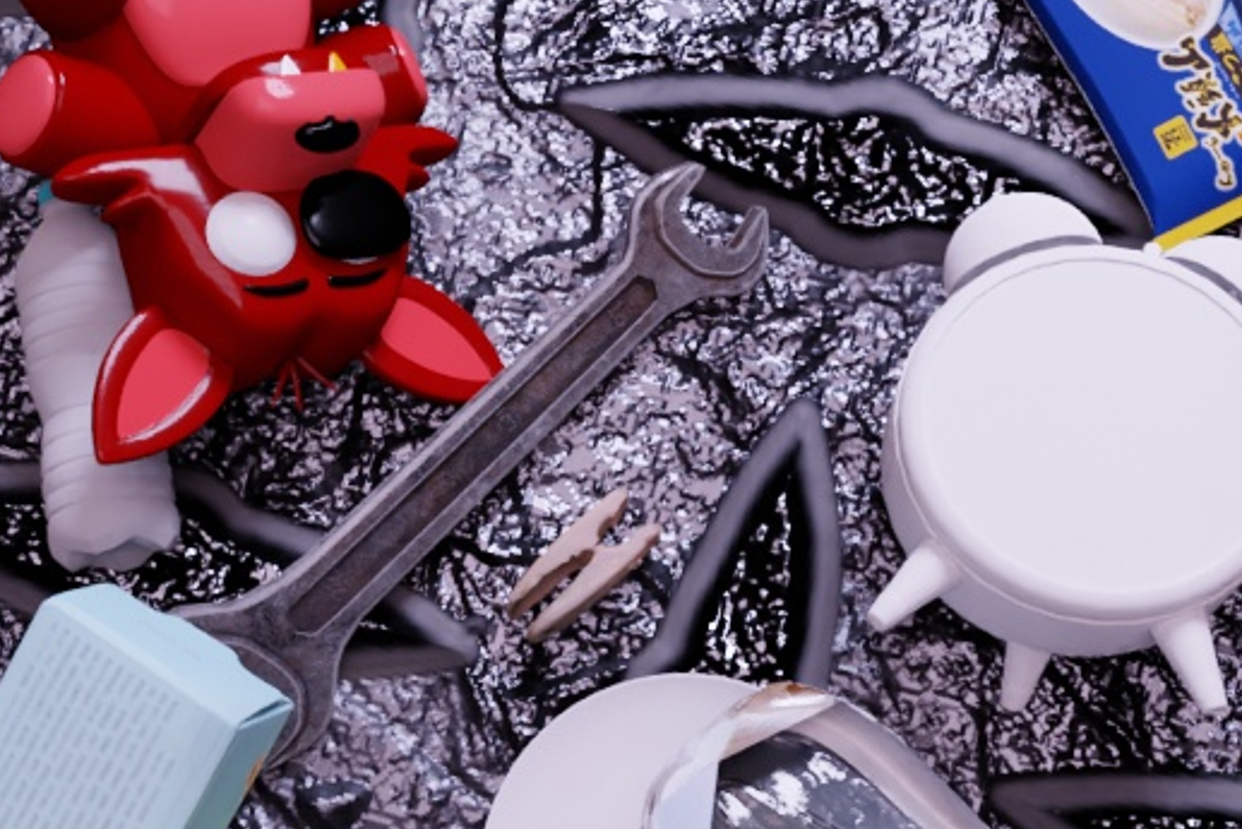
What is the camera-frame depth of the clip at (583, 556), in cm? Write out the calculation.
Edge pixels: (525, 638), (649, 522)
True span across the line of sight ≈ 5.7 cm
Span in pixels = √((649 - 525)² + (638 - 522)²) = 170 px
Focal length ≈ 2200 px
Distance = focal length × true span / span in pixels = 2200 × 5.7 / 170 = 73.8 cm
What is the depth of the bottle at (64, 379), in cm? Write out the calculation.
Edge pixels: (68, 201), (118, 571)
True span across the line of sight ≈ 12.8 cm
Span in pixels = √((118 - 68)² + (571 - 201)²) = 373 px
Distance = focal length × true span / span in pixels = 2200 × 12.8 / 373 = 75.5 cm
